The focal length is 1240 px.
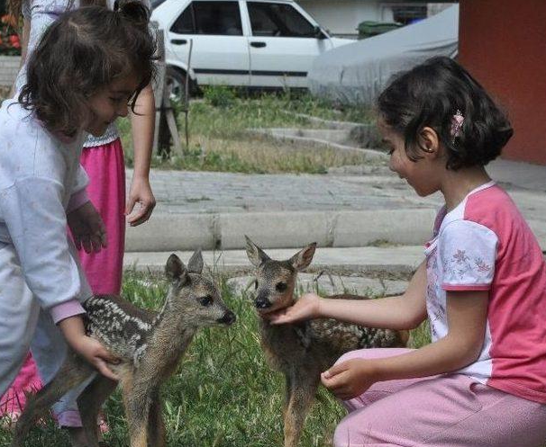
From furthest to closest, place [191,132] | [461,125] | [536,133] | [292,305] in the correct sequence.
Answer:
[191,132]
[536,133]
[292,305]
[461,125]

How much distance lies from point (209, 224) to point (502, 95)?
5549 mm

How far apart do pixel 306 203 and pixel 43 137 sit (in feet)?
18.1

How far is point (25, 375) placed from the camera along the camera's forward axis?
4.61 meters

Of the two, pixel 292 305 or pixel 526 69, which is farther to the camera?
pixel 526 69

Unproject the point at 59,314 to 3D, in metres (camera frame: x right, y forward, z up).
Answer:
(-0.58, 3.40, -0.25)

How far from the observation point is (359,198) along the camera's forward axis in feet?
30.5

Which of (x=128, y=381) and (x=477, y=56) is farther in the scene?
(x=477, y=56)

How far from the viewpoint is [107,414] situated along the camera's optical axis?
4.52 m

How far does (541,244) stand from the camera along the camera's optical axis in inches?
306

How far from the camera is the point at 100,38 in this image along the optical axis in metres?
3.37

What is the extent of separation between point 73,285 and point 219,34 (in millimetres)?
18065

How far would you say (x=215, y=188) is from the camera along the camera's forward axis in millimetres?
9881

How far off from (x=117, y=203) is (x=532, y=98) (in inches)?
327

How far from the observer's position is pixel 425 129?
3.39 meters

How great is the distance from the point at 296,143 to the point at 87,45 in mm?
10274

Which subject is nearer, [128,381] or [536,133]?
[128,381]

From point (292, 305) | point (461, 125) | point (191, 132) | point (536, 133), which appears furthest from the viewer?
point (191, 132)

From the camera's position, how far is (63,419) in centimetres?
415

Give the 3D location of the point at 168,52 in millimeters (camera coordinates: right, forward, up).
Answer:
(-1706, 20191, 2782)

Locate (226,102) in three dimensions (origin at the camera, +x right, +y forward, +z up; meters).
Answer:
(-0.68, 18.34, 1.79)

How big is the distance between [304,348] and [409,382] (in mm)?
666

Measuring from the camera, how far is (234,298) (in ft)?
18.6
